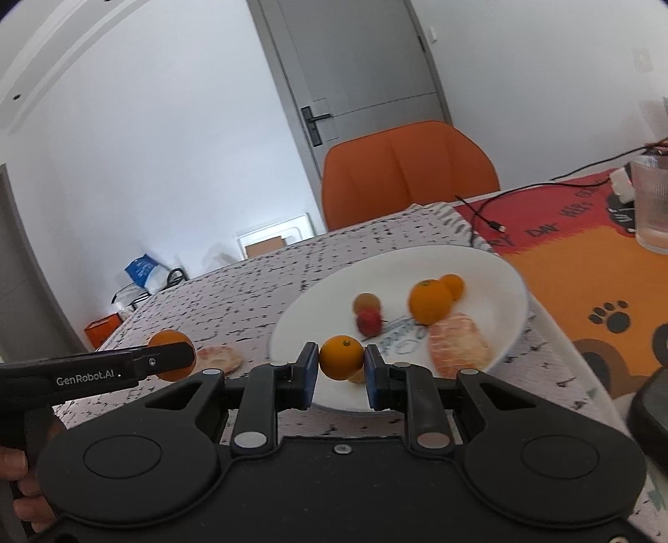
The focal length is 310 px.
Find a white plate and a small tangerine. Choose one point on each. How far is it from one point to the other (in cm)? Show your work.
White plate: at (493, 267), depth: about 24.2 cm
Small tangerine: at (341, 357), depth: about 12.4 cm
Gap across the image: about 13.3 cm
Depth gap = 24.2 - 12.4 = 11.8 cm
Distance = sqrt(gap across the image^2 + depth gap^2) = sqrt(13.3^2 + 11.8^2) = 17.8 cm
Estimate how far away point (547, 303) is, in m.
0.24
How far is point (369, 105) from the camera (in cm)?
152.5
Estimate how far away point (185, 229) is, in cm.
181.0
